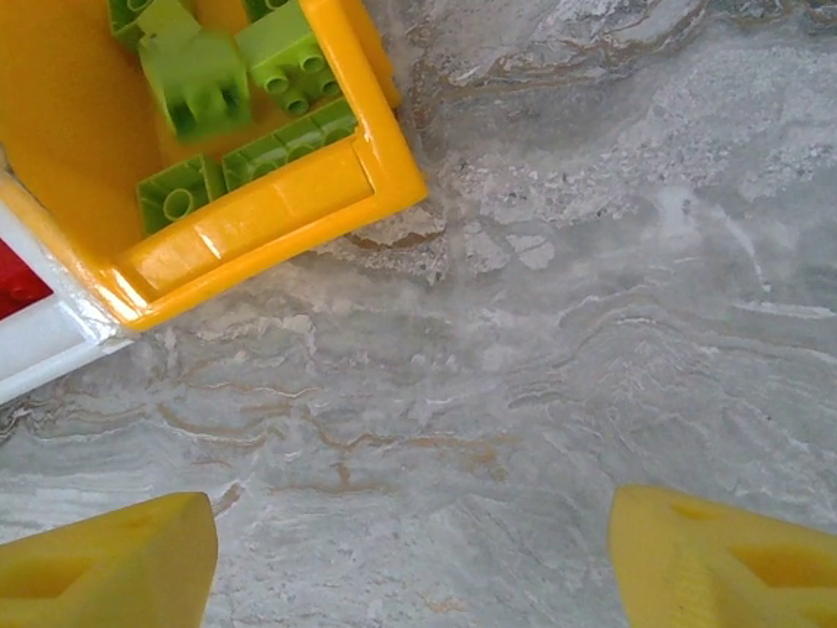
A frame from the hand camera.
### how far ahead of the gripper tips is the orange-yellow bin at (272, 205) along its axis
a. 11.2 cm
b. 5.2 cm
a

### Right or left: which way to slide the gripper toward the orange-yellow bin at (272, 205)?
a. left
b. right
a

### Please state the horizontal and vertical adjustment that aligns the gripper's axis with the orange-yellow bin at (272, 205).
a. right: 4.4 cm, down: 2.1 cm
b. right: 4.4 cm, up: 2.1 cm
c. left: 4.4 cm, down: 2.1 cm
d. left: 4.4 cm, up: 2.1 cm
d

